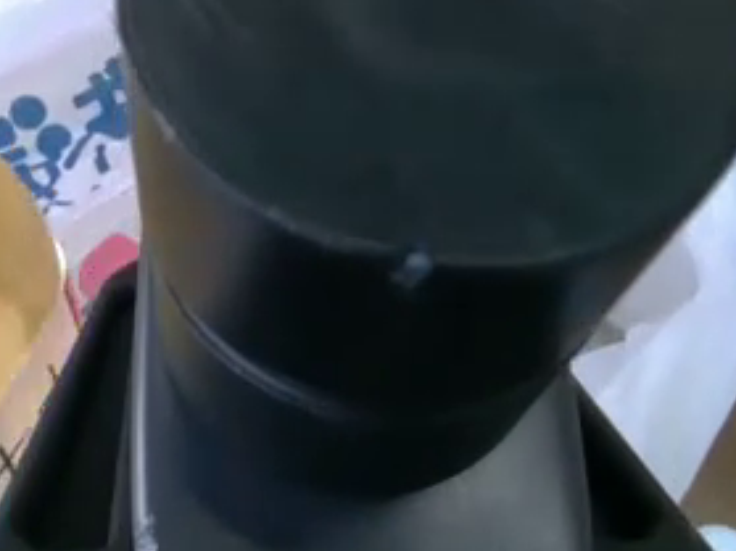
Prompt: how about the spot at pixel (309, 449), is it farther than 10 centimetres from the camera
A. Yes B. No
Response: B

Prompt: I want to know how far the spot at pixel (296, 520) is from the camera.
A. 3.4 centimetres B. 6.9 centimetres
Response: B

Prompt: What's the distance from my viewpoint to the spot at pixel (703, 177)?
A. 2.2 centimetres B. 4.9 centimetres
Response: B

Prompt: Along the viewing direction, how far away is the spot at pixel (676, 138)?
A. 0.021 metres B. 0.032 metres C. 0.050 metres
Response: C

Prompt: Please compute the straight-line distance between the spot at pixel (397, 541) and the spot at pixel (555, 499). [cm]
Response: 1.4 centimetres.

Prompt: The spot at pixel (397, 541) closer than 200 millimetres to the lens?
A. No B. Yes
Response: B

